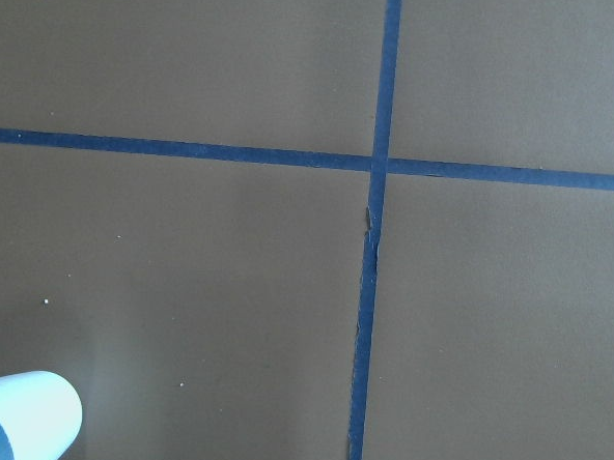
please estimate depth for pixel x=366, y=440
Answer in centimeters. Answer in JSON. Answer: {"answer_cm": 30.9}
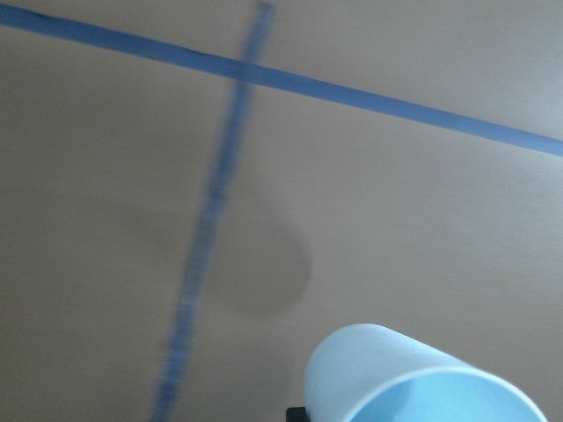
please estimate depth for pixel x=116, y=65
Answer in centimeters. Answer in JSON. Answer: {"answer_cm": 20.3}
